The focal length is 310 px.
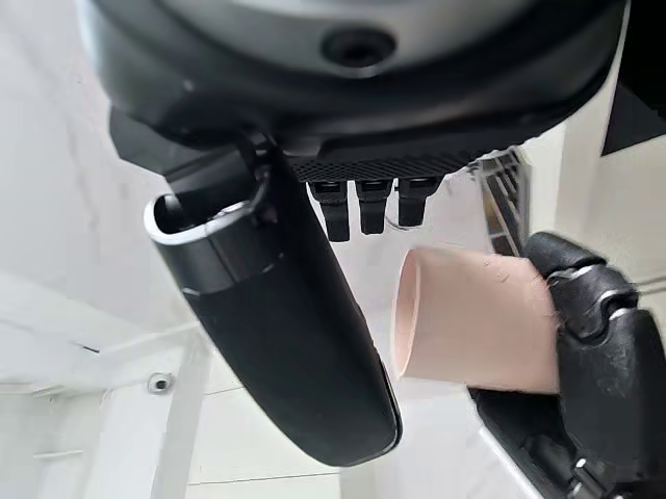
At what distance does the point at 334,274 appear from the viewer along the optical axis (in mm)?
71

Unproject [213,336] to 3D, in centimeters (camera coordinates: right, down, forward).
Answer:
(-2.5, 1.5, 6.5)

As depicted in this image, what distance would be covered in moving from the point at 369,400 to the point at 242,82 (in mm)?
73

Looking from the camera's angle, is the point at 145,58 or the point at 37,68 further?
the point at 37,68

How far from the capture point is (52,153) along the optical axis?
882 mm

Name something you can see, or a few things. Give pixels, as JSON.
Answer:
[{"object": "cup", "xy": [475, 330]}]

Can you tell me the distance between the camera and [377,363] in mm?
84

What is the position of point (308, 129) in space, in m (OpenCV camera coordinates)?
(-0.005, -0.025, 0.059)

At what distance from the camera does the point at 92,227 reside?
105.6 cm

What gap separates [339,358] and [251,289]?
0.085 feet

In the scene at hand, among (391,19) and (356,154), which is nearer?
(391,19)

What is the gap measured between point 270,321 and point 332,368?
0.019m

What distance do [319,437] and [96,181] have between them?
1.162 m

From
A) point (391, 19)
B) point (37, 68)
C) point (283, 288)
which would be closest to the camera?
point (391, 19)

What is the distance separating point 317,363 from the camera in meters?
0.069

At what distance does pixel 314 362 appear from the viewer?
0.069 meters

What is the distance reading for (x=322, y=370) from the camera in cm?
7.0

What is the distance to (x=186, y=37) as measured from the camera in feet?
0.144
